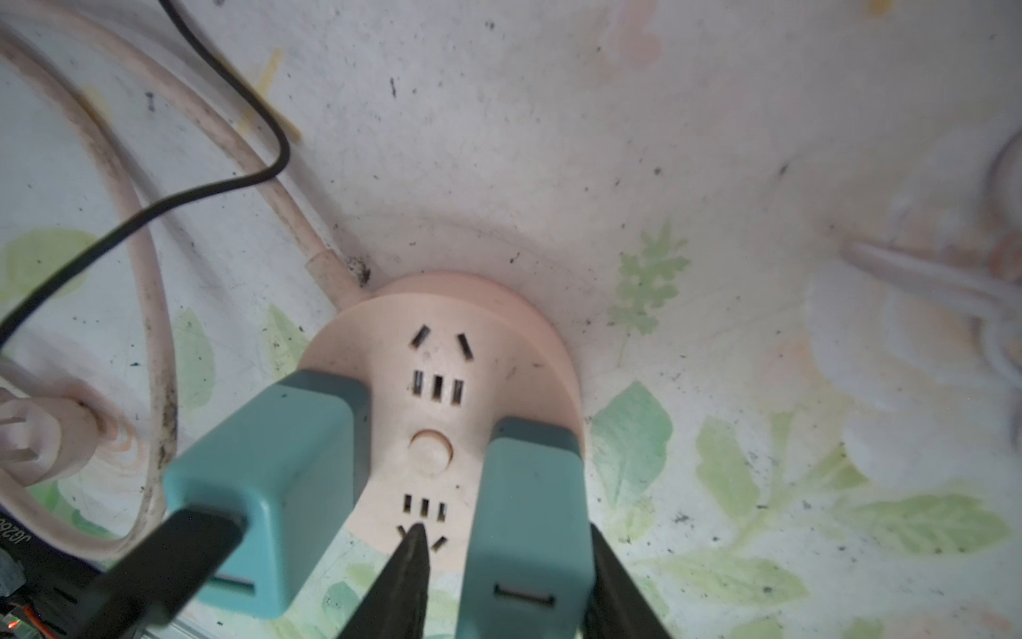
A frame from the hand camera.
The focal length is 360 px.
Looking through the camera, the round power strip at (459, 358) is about 4 inches away.
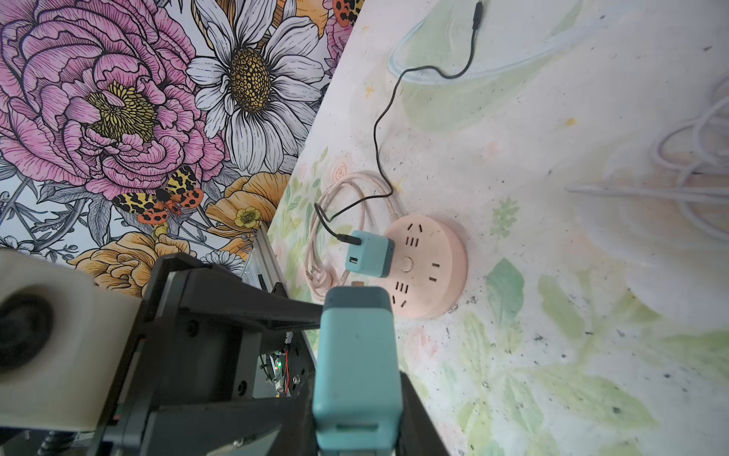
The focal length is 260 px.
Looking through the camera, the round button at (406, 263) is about 10 inches away.
